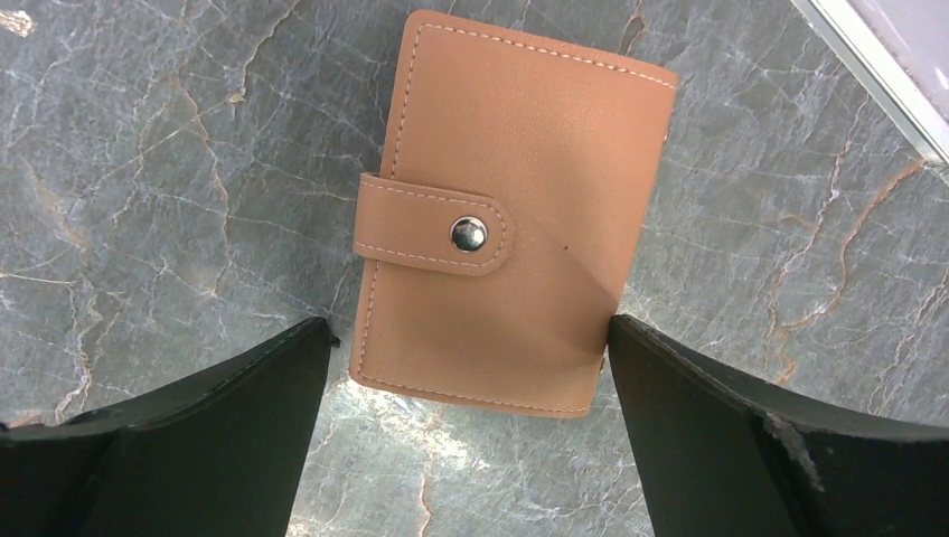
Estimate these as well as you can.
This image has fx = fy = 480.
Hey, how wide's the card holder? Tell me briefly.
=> Maybe 7.6 cm.
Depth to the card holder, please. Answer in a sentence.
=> The depth is 12.6 cm.
